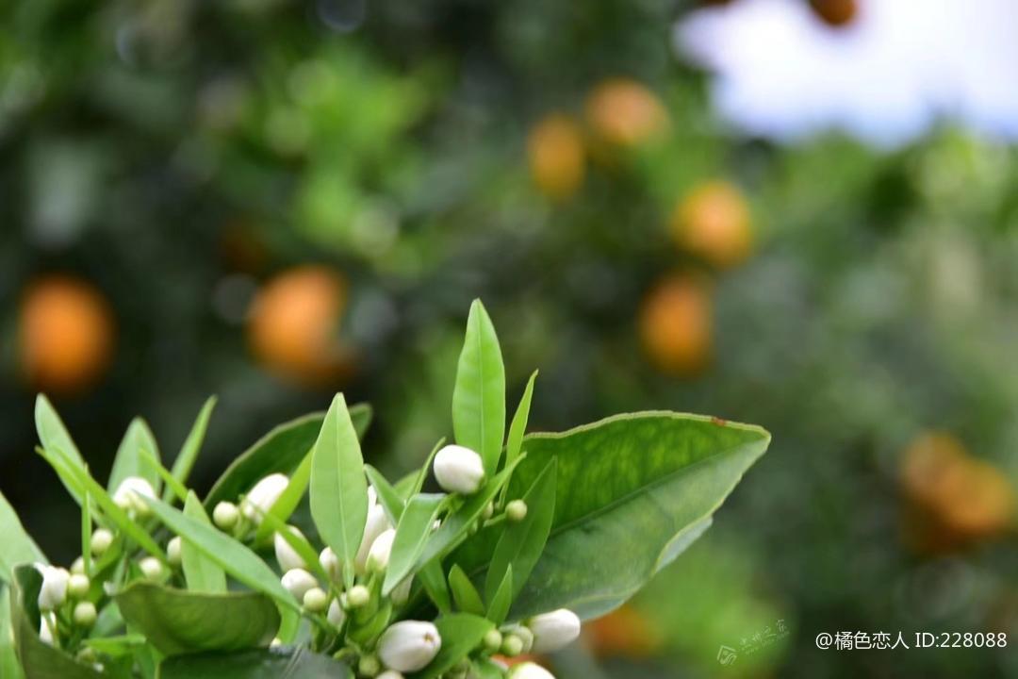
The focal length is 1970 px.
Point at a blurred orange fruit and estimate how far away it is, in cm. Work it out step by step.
Position in the image: (301, 324)
Edges: (298, 267), (303, 383)
Size in pixels = √((303 - 298)² + (383 - 267)²) = 116 px
Real size ≈ 7.7 cm
Depth = focal length × real size / size in pixels = 1970 × 7.7 / 116 = 130.8 cm
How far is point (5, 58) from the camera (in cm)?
136.8
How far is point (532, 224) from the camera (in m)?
1.508
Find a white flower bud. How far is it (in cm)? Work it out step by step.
Position in the image: (370, 535)
Edges: (357, 571), (381, 505)
Size in pixels = √((381 - 357)² + (571 - 505)²) = 70 px
Real size ≈ 1.6 cm
Depth = focal length × real size / size in pixels = 1970 × 1.6 / 70 = 45.0 cm
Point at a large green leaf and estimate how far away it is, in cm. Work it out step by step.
Position in the image: (627, 502)
Edges: (511, 616), (733, 422)
Size in pixels = √((733 - 511)² + (616 - 422)²) = 295 px
Real size ≈ 6.6 cm
Depth = focal length × real size / size in pixels = 1970 × 6.6 / 295 = 44.1 cm
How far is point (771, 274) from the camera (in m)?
1.673
